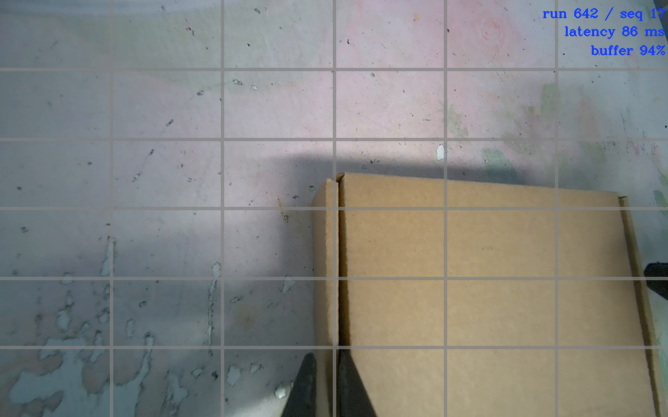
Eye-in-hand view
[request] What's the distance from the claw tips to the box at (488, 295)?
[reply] 8.8 cm
